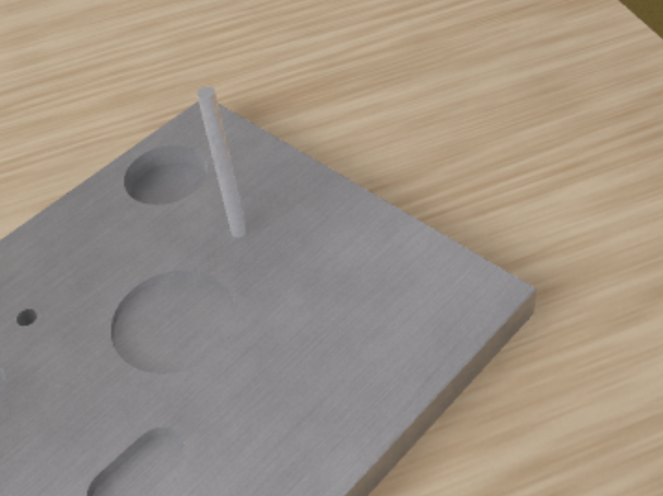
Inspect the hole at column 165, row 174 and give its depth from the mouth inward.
0.009 metres

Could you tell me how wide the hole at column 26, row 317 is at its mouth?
0.007 metres

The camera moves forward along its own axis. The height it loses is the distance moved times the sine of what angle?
49°

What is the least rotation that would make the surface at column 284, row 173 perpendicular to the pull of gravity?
0°

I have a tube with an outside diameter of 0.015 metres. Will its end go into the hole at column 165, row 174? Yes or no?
yes

